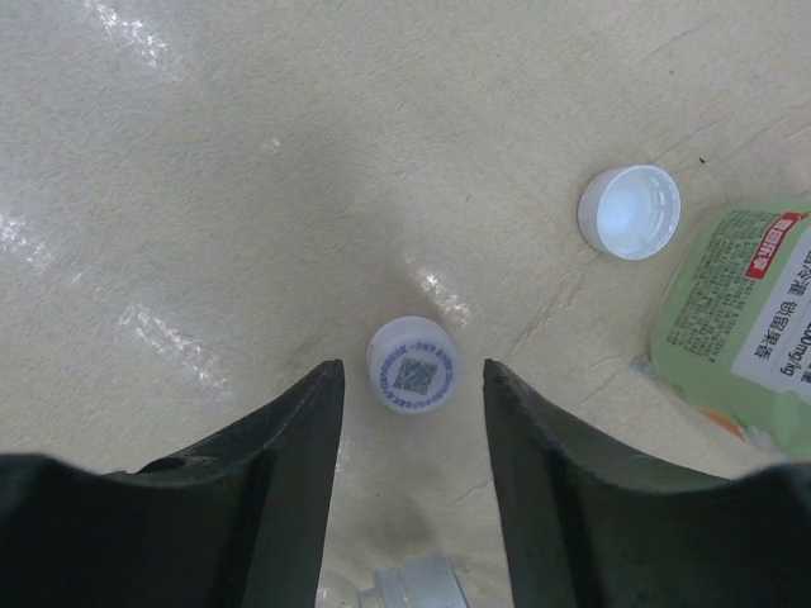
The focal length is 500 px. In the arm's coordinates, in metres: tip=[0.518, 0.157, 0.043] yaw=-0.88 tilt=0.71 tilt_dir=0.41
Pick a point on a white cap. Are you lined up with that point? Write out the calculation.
White cap: pixel (629, 209)
Spot straight below the gripper: (404, 361)
Gap right in the picture ~ 0.076 m
Gap up in the picture ~ 0.048 m
Picture right, in the arm's axes = (cos(yaw), sin(yaw)) = (cos(-0.88), sin(-0.88)) = (0.637, -0.771)
Picture up, in the arm's axes = (-sin(yaw), cos(yaw)) = (0.771, 0.637)
Move = gap right * picture right + gap up * picture up = 0.076 * (0.637, -0.771) + 0.048 * (0.771, 0.637) = (0.085, -0.028) m
Target = tip + move = (0.518, 0.157) + (0.085, -0.028) = (0.603, 0.129) m
Distance to move = sqrt(0.085**2 + (-0.028)**2) = 0.089 m
Lined up (within 0.02 m)? 0.089 >= 0.02, so no
